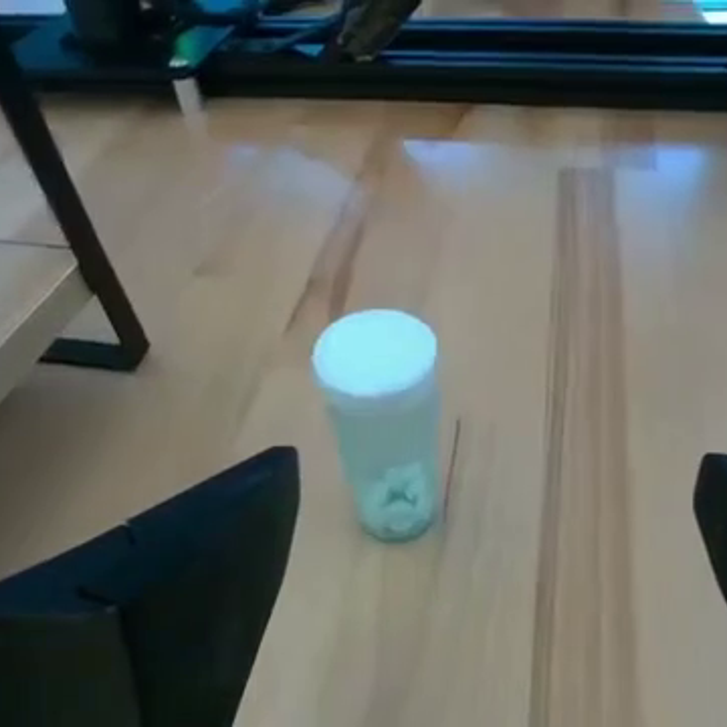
Would you mind estimating how wide the small bottle @ (378, 346) is?
Options: 46mm | 24mm | 179mm | 91mm
=> 24mm
Let me know the depth of the small bottle @ (378, 346).
Options: 140mm | 59mm | 91mm
=> 140mm
